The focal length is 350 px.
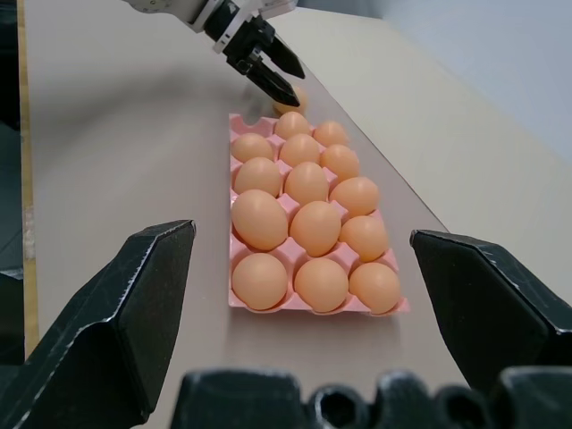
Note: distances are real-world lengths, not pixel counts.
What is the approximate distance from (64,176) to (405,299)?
299mm

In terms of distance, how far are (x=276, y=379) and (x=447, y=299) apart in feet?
0.178

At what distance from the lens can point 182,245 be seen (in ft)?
0.306

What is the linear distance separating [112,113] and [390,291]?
1.075 ft

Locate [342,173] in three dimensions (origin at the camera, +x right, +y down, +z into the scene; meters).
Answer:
(0.059, -0.038, 0.348)

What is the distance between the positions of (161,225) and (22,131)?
32.7 cm

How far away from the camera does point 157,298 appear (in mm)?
72

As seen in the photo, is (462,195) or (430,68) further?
(430,68)

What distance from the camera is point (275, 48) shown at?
1.388 ft

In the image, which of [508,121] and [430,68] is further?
[430,68]

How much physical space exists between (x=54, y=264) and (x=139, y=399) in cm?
22.5

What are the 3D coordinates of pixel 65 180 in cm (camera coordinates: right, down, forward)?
(-18.5, -2.7, 29.9)

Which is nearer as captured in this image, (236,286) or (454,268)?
(454,268)

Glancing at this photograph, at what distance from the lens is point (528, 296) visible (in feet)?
0.204

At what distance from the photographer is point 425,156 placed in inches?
18.86

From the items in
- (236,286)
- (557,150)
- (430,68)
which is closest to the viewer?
(236,286)

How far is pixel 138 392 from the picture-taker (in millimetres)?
64

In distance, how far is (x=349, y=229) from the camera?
0.292m

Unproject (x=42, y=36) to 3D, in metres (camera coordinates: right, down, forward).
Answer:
(-0.308, -0.226, 0.449)

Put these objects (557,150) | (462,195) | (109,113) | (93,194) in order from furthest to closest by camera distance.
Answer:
(557,150) → (462,195) → (109,113) → (93,194)

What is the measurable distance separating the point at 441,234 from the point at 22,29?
22.40 inches

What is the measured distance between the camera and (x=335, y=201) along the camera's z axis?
319 mm

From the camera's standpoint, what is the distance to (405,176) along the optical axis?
1.415ft
